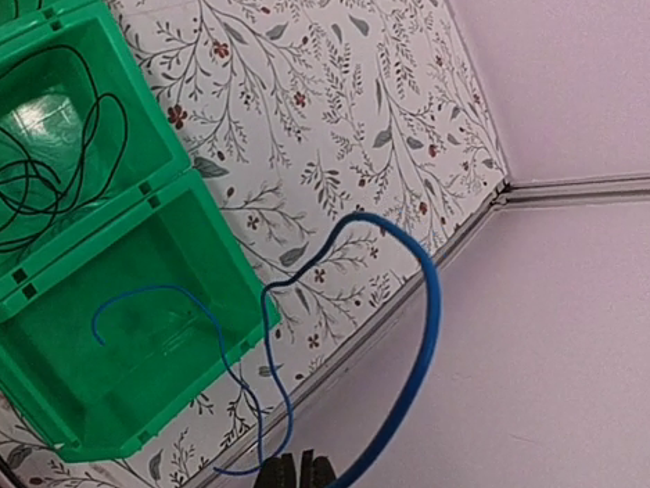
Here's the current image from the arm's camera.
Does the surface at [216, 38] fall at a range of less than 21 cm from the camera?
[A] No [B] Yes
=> [A]
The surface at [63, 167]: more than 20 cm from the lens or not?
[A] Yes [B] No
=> [A]
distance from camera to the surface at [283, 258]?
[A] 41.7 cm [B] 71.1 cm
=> [A]
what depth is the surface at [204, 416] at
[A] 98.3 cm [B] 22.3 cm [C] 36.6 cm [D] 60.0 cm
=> [C]
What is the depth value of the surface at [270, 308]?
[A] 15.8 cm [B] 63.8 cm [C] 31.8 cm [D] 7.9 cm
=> [C]
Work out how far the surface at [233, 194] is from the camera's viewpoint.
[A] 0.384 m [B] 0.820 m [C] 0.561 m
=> [A]
